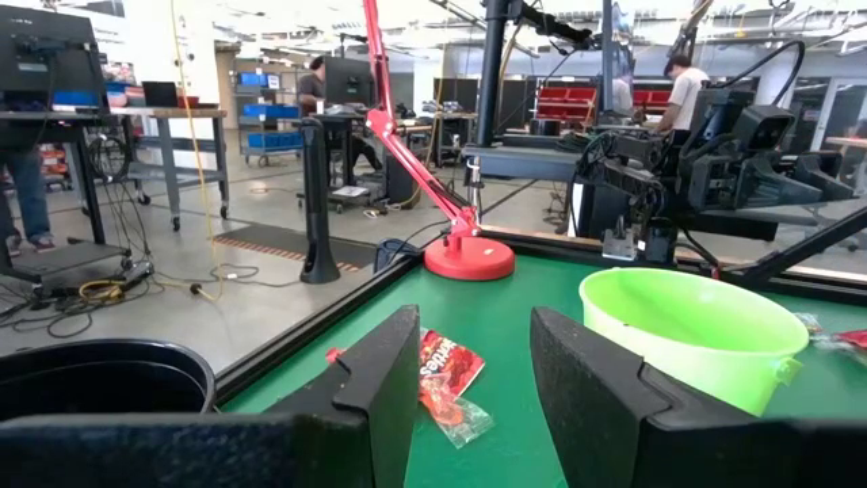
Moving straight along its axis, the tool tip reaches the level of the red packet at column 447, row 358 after 10.0 in.
